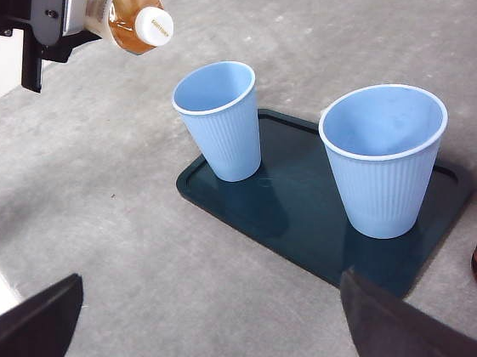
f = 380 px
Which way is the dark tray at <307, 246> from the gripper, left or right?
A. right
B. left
A.
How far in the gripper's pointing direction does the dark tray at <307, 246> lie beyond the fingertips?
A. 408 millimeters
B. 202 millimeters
B.
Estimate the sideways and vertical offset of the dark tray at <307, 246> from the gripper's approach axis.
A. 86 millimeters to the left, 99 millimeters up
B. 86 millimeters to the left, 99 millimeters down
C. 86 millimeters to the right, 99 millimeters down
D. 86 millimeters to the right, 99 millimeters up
C.
